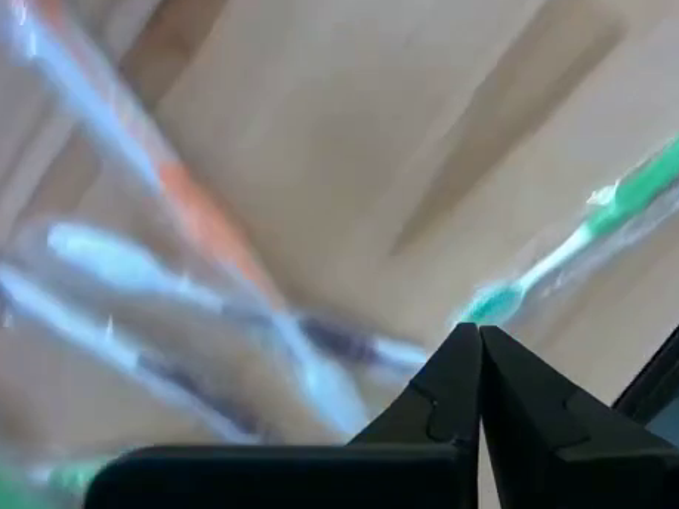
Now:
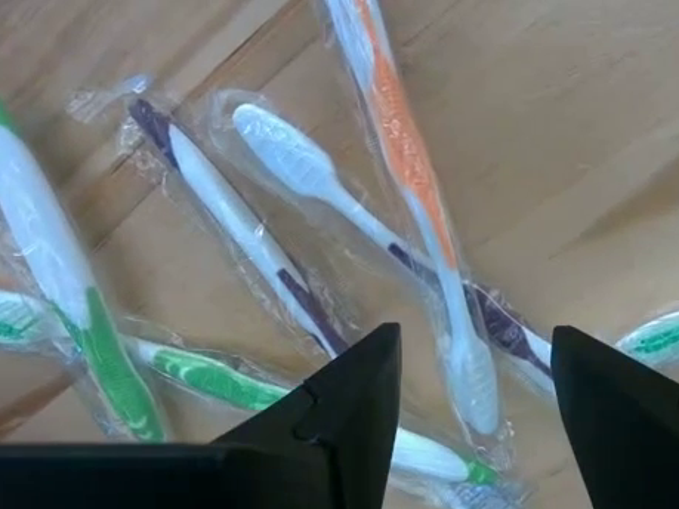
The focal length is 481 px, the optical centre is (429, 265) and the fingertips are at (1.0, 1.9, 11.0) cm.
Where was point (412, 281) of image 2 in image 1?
[253, 330]
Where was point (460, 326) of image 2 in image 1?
[307, 357]
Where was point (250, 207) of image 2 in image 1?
[92, 313]
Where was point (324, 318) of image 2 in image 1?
[193, 385]
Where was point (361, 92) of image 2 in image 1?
[155, 191]
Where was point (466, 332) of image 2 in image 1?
[314, 358]
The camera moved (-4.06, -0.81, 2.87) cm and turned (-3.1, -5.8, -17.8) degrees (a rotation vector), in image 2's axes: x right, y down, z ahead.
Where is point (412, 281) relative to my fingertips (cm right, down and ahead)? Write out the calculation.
Same point in image 1: (253, 330)
Lens distortion: small
Without the rotation = (253, 330) rotated by (3.1, 5.8, 17.8) degrees = (299, 255)
Shift in x = 299 − 412 = -113 px
Pixels from centre = 299 − 429 = -130 px
Depth = (focal length × move right − pixels from centre × move ahead) ÷ shift = (481 × (-4.06) − (-130) × 2.87) ÷ (-113) = (-1952.86 − (-373.1)) ÷ (-113) = -1579.76 ÷ (-113) = 14.0 cm
Right of the camera = (x − centre x) × depth ÷ focal length = (412 − 429) × 14.0 ÷ 481 = -0.5 cm
Down from the camera = (y − centre y) × depth ÷ focal length = (281 − 265) × 14.0 ÷ 481 = 0.5 cm
Offset = (right, down, depth) − fingertips = (-0.5, 0.5, 14.0) − (1.0, 1.9, 11.0) = (-1.5, -1.4, 3.0) cm
Would closing now pinch that exact spot? no
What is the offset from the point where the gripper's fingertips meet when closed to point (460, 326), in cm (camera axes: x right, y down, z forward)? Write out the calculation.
Same point in image 1: (307, 357)
Lens distortion: small
Without the rotation = (307, 357) rotated by (3.1, 5.8, 17.8) degrees = (340, 296)
Shift in x = 340 − 460 = -120 px
Pixels from centre = 340 − 429 = -89 px
Depth = (focal length × move right − pixels from centre × move ahead) ÷ shift = (481 × (-4.06) − (-89) × 2.87) ÷ (-120) = (-1952.86 − (-255.43)) ÷ (-120) = -1697.43 ÷ (-120) = 14.1 cm
Right of the camera = (x − centre x) × depth ÷ focal length = (460 − 429) × 14.1 ÷ 481 = 0.9 cm
Down from the camera = (y − centre y) × depth ÷ focal length = (326 − 265) × 14.1 ÷ 481 = 1.8 cm
Offset = (right, down, depth) − fingertips = (0.9, 1.8, 14.1) − (1.0, 1.9, 11.0) = (-0.1, -0.1, 3.1) cm
Would closing now pinch that exact spot? no
